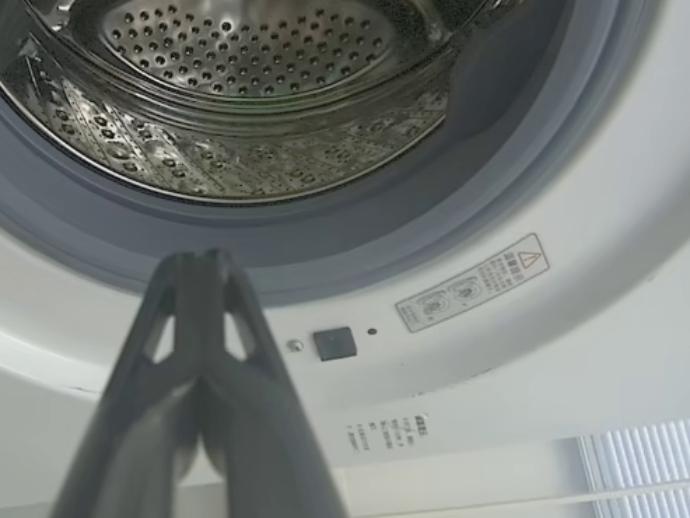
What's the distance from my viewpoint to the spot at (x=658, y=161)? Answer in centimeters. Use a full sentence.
The camera sees the spot at (x=658, y=161) at a depth of 33.8 centimeters.
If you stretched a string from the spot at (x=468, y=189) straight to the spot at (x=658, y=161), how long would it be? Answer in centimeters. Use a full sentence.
The vector from the spot at (x=468, y=189) to the spot at (x=658, y=161) has a length of 8.3 centimeters.
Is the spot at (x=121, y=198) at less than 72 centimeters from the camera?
yep
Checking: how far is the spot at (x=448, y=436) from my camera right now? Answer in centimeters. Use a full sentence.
From where the picture was taken, the spot at (x=448, y=436) is about 42.6 centimeters away.
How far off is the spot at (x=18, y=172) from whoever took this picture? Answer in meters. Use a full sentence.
Along the camera's viewing axis, the spot at (x=18, y=172) is 0.342 meters out.
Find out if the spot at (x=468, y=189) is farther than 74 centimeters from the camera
nope
